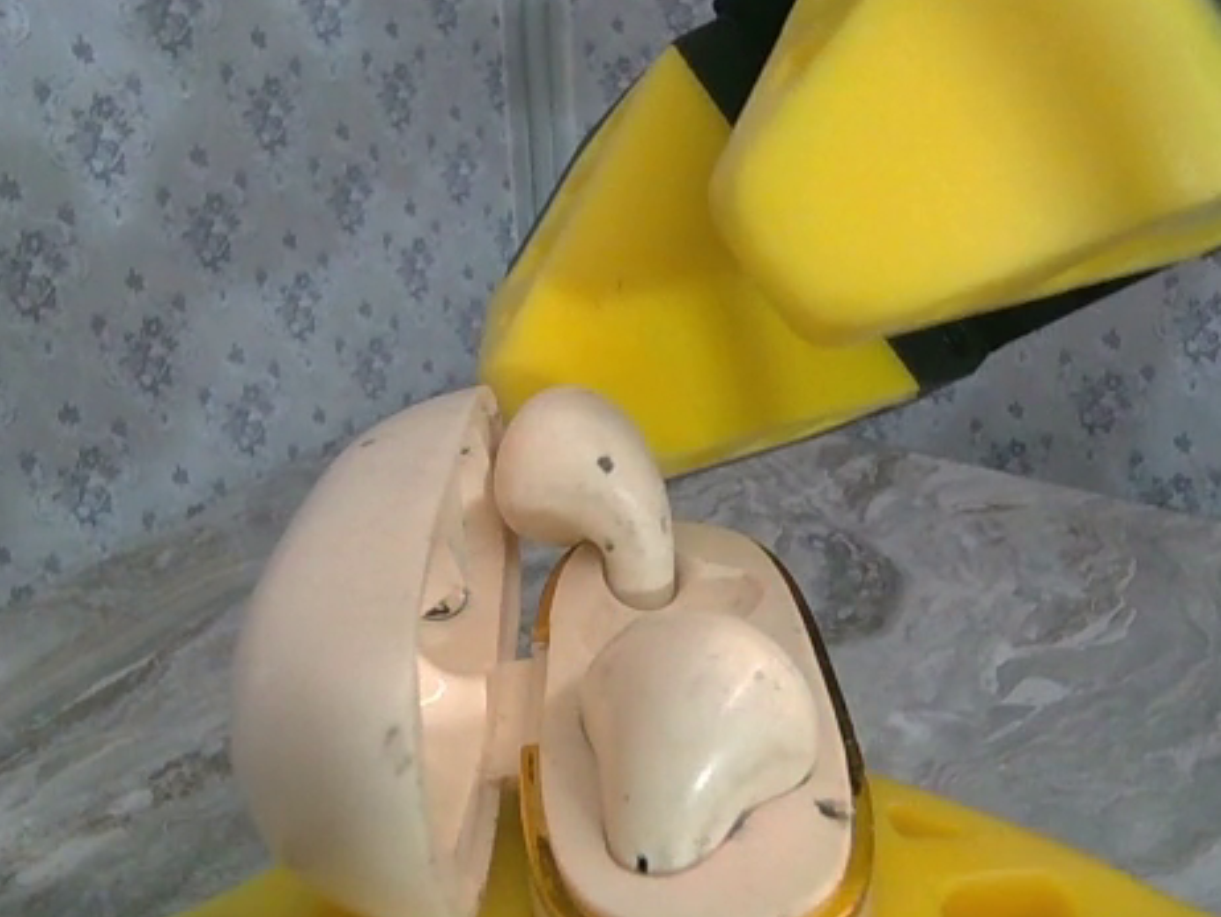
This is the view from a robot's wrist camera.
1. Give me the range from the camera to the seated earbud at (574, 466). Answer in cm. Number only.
8.4
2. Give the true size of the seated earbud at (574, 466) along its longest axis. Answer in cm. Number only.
1.7
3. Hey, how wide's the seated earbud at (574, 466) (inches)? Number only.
0.4
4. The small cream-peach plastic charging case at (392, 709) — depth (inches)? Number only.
2.6
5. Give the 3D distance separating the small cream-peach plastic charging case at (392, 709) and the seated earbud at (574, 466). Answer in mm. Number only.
25
